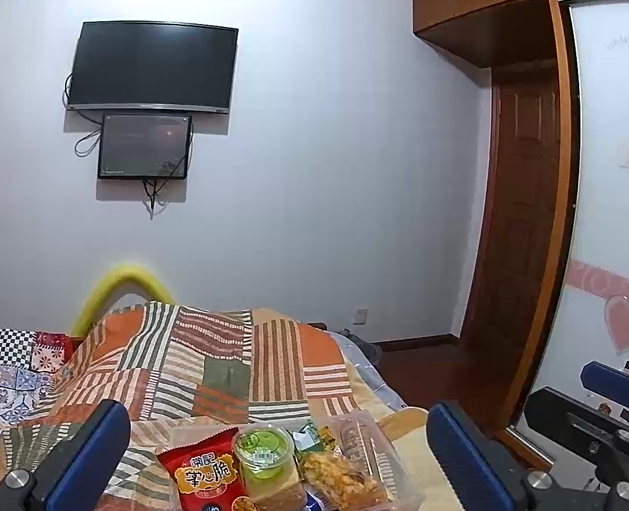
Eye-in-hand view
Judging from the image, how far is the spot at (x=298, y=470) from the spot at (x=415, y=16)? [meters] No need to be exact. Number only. 2.4
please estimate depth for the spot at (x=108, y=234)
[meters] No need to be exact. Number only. 1.4
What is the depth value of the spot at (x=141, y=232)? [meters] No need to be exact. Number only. 1.5
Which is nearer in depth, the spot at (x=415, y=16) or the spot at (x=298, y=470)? spot at (x=298, y=470)
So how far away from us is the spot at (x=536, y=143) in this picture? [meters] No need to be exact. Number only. 1.9
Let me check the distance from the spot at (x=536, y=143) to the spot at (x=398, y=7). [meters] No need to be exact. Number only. 1.2
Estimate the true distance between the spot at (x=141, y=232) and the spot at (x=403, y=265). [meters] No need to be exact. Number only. 1.5
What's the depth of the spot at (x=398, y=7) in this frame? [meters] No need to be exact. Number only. 1.8
